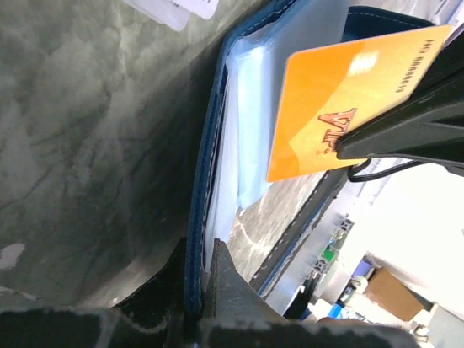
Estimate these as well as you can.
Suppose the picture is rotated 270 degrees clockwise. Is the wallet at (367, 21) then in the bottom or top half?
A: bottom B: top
B
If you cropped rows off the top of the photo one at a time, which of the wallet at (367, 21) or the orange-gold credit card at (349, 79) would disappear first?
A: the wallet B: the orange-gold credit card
A
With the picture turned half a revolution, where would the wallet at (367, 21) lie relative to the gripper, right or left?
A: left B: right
A
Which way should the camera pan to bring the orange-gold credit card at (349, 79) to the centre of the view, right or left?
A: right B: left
A
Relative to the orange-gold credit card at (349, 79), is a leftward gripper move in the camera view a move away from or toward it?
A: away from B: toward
A
